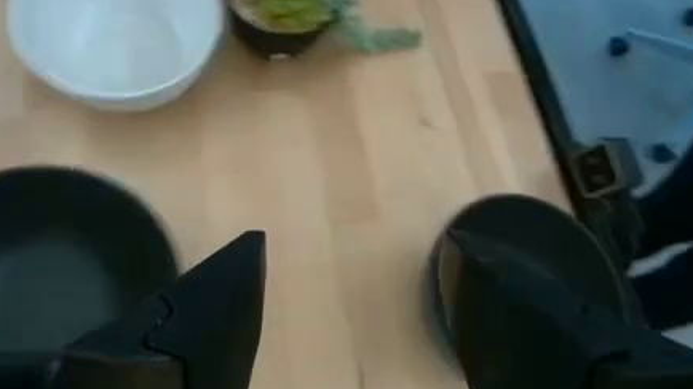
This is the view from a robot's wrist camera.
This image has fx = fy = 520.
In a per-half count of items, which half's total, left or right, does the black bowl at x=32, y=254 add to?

left

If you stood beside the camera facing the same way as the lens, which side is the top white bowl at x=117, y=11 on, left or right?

left

